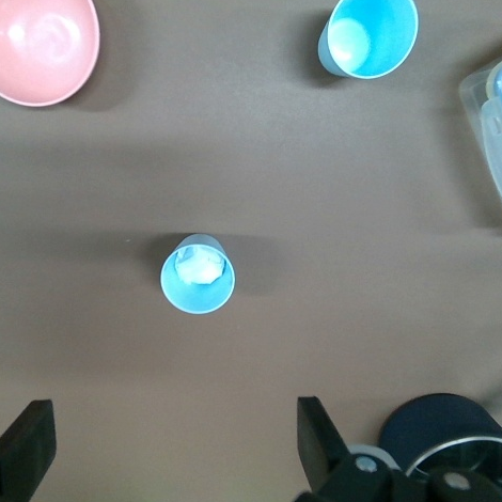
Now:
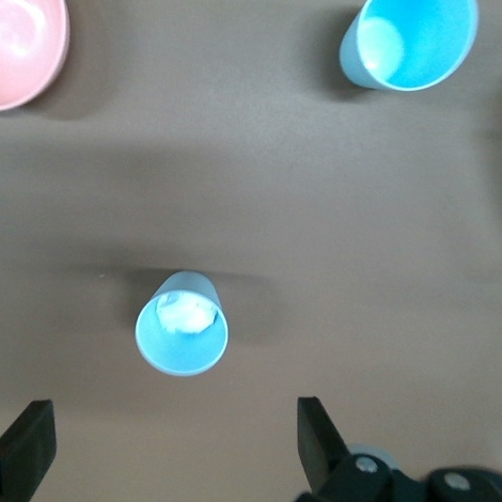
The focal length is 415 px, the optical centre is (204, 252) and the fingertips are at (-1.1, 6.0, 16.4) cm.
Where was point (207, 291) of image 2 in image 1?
[217, 246]
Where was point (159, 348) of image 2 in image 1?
[178, 294]
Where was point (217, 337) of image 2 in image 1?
[226, 284]
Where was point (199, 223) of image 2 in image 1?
[207, 194]
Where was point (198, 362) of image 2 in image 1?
[211, 304]
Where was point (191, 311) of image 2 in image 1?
[204, 264]
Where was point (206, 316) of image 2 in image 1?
[216, 268]
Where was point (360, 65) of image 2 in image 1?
[333, 59]
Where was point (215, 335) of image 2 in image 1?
[224, 284]
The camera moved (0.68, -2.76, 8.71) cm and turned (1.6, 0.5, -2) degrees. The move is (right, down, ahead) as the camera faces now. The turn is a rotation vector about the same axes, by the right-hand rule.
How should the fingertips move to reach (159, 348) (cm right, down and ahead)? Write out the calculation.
Match in image 1: (178, 294)
Lens distortion: small
Corrected for the turn = (178, 294) rotated by (-1.6, -0.5, 2) degrees = (173, 305)
Parallax in y = 305 - 348 = -43 px
Pixels from centre = 305 - 252 = 53 px
Depth = (focal length * move down - pixels from centre * move ahead) / parallax = (415 * (-2.76) - 53 * 8.71) / (-43) = (-1145.4 - 461.63) / (-43) = -1607.03 / (-43) = 37.4 cm
Right of the camera = (x - centre x) * depth / focal length = (159 - 204) * 37.4 / 415 = -4.1 cm
Down from the camera = (y - centre y) * depth / focal length = (348 - 252) * 37.4 / 415 = 8.7 cm
Offset = (right, down, depth) - fingertips = (-4.1, 8.7, 37.4) - (-1.1, 6.0, 16.4) = (-3.0, 2.7, 21.0) cm
Would the fingertips close on that exact spot? no
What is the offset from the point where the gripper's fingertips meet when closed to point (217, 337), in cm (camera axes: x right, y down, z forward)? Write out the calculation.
Match in image 1: (226, 284)
Lens distortion: small
Corrected for the turn = (226, 284) rotated by (-1.6, -0.5, 2) degrees = (221, 296)
Parallax in y = 296 - 337 = -41 px
Pixels from centre = 296 - 252 = 44 px
Depth = (focal length * move down - pixels from centre * move ahead) / parallax = (415 * (-2.76) - 44 * 8.71) / (-41) = (-1145.4 - 383.24) / (-41) = -1528.64 / (-41) = 37.3 cm
Right of the camera = (x - centre x) * depth / focal length = (217 - 204) * 37.3 / 415 = 1.2 cm
Down from the camera = (y - centre y) * depth / focal length = (337 - 252) * 37.3 / 415 = 7.6 cm
Offset = (right, down, depth) - fingertips = (1.2, 7.6, 37.3) - (-1.1, 6.0, 16.4) = (2.3, 1.6, 20.9) cm
Would the fingertips close on that exact spot? no
